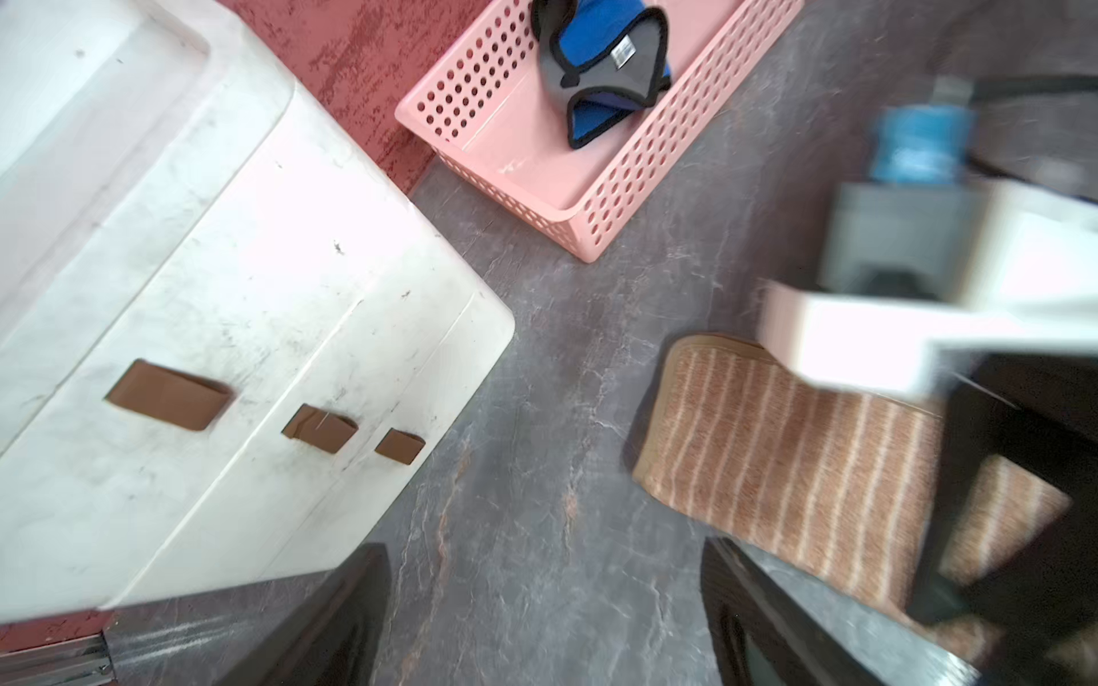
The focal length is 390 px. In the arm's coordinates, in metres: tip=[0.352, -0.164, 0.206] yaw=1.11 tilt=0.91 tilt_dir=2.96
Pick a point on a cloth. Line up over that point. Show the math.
Cloth: at (791, 470)
Going straight down, the gripper lands at: (641, 527)
Gap right in the picture ≈ 0.100 m
Gap up in the picture ≈ 0.033 m
Picture right, in the arm's axes = (cos(yaw), sin(yaw)) = (cos(1.11), sin(1.11)) = (0.445, 0.896)
Picture up, in the arm's axes = (-sin(yaw), cos(yaw)) = (-0.896, 0.445)
Move = gap right · picture right + gap up · picture up = 0.100 · (0.445, 0.896) + 0.033 · (-0.896, 0.445) = (0.015, 0.104) m
Goal = tip + move = (0.352, -0.164) + (0.015, 0.104) = (0.367, -0.060) m
Distance to move = √(0.015² + 0.104²) = 0.105 m
Lined up to begin with (within 0.02 m)? 0.105 ≥ 0.02, so no
